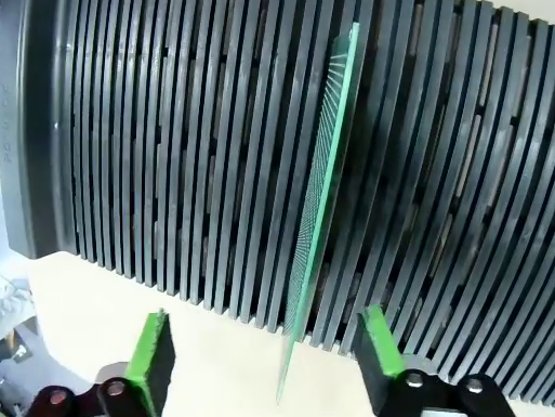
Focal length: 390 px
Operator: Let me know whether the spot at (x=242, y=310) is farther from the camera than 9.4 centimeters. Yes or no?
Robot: Yes
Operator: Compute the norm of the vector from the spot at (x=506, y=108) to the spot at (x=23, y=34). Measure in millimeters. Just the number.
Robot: 242
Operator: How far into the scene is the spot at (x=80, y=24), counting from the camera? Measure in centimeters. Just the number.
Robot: 18.0
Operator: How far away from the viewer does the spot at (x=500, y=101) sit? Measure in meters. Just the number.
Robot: 0.137
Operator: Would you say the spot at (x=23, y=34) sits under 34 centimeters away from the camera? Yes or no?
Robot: Yes
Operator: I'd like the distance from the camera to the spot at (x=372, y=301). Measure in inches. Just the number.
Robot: 7.1
